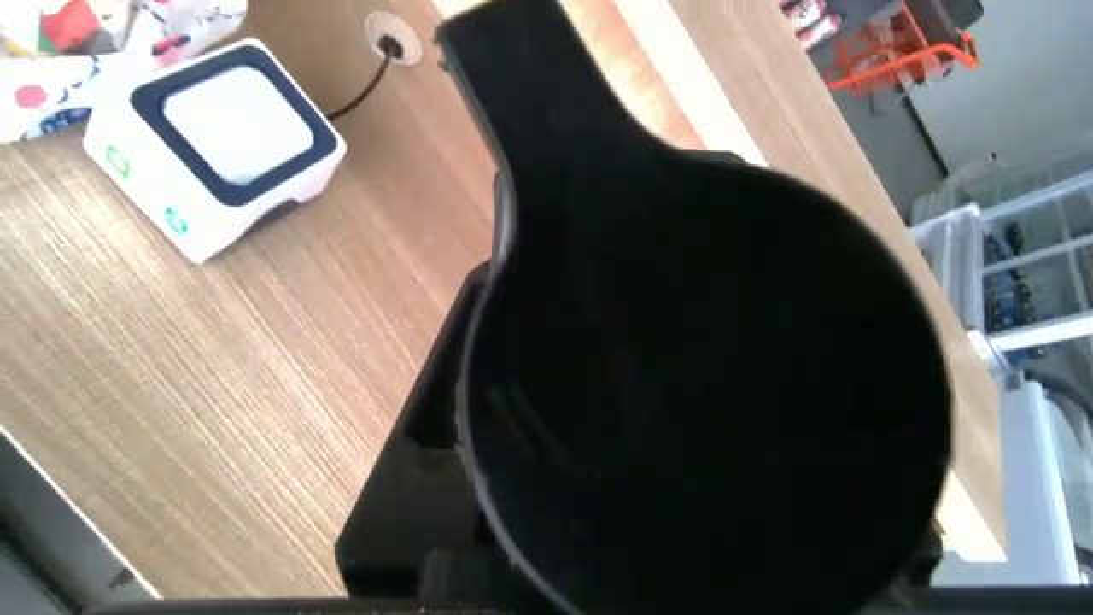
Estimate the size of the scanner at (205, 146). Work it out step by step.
True size: about 12.2 cm
Endpoints: (137, 205), (289, 76)
Size in the image = sqrt((289 - 137)^2 + (205 - 76)^2) = 199 px
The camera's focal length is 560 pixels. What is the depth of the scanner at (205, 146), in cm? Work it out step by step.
Depth = focal length * true size / size in the image = 560 * 12.2 / 199 = 34.3 cm
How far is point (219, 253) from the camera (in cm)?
36.0
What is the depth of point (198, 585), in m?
0.304
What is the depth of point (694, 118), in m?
0.405
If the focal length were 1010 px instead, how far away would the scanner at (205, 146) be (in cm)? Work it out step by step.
Depth = focal length * true size / size in the image = 1010 * 12.2 / 199 = 61.9 cm
